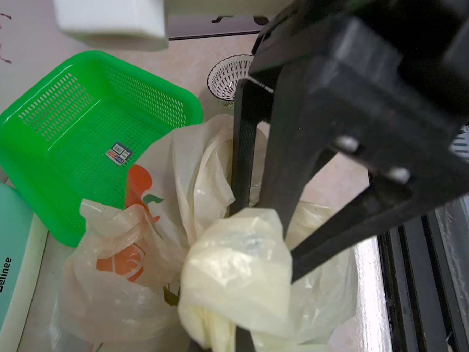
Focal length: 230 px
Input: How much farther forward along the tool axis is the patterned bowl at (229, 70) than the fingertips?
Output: 17.2 in
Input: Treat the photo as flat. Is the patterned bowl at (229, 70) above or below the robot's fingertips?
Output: above
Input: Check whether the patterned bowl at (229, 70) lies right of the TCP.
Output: yes
